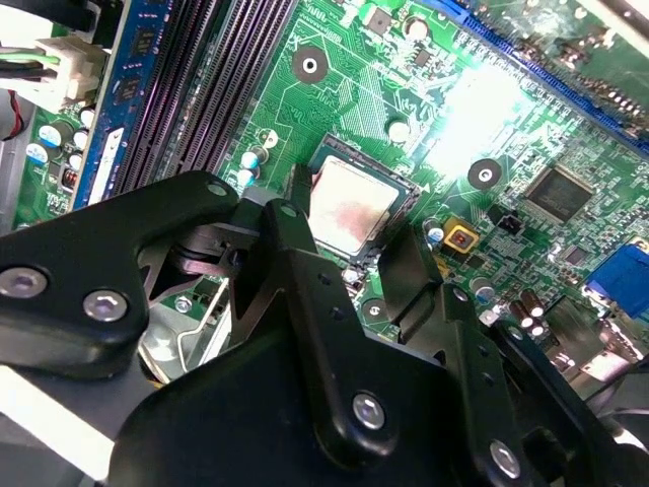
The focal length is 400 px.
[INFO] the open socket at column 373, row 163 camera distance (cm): 15
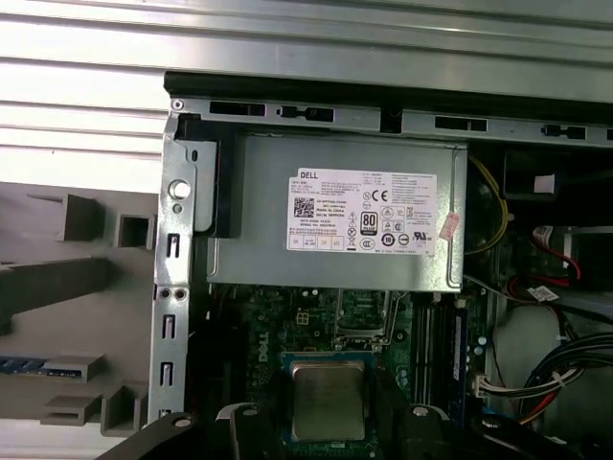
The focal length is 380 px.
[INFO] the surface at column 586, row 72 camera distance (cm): 37
